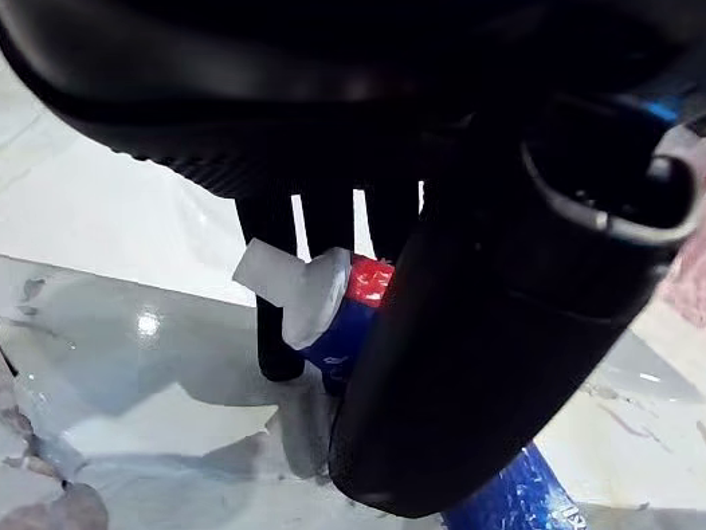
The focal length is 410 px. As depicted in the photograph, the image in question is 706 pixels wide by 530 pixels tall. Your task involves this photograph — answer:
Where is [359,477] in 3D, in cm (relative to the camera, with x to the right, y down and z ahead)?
(0.1, 3.9, 7.0)

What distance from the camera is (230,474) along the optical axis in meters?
0.110

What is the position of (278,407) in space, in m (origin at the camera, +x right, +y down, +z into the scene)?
(-0.022, 0.041, 0.115)

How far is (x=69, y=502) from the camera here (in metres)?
0.108

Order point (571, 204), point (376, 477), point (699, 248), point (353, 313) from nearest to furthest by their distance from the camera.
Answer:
point (571, 204)
point (376, 477)
point (353, 313)
point (699, 248)

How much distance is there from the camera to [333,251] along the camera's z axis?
0.331ft

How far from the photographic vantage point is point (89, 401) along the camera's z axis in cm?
10.1

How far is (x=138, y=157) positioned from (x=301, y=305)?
0.155ft

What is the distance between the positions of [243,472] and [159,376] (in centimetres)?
3.5

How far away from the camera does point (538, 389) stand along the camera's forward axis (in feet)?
0.172

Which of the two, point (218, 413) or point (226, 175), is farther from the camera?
point (218, 413)

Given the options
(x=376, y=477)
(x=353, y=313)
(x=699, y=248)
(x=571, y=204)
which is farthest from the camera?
(x=699, y=248)

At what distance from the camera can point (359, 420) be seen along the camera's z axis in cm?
6.6

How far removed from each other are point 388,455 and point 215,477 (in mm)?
69

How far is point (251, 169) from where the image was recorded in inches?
2.67

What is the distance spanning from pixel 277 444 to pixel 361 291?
0.054 meters

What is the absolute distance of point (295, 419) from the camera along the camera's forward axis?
0.115 meters

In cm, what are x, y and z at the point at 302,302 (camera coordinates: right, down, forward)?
(-1.2, 0.9, 9.9)

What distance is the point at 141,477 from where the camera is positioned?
105 millimetres

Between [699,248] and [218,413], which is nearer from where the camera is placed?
[218,413]

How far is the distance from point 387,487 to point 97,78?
73mm

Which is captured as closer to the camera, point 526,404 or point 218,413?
point 526,404
